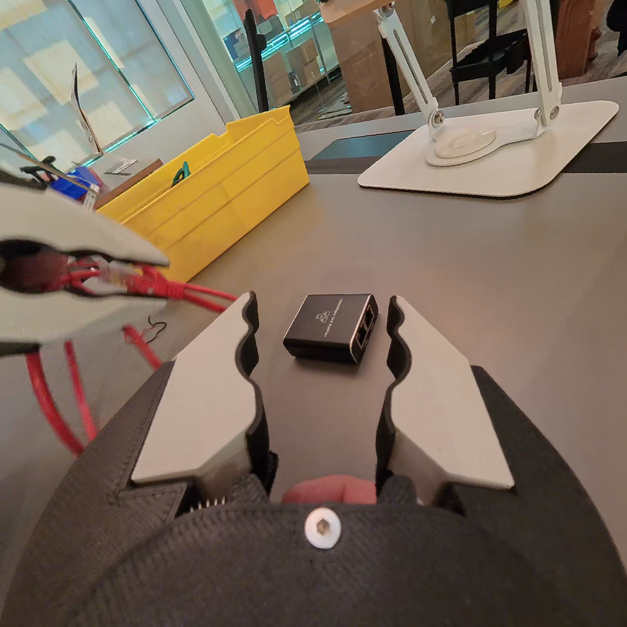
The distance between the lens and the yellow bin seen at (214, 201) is 39.5 cm.
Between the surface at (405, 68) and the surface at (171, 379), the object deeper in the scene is the surface at (405, 68).
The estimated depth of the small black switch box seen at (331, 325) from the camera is 21.0 cm.
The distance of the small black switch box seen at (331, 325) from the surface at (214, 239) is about 27.6 cm.
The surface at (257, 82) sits 127.8 cm from the camera.
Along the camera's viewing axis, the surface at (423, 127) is 43.3 cm out.
